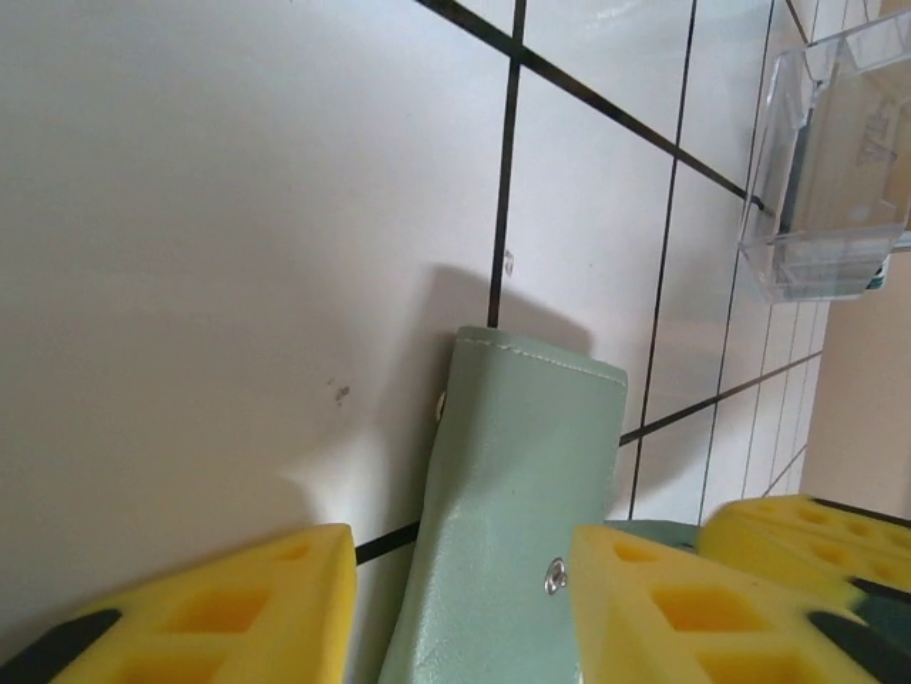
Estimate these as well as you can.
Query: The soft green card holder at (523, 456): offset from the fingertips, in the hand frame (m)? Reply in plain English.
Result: Looks like 0.013 metres to the right, 0.000 metres up and 0.025 metres forward.
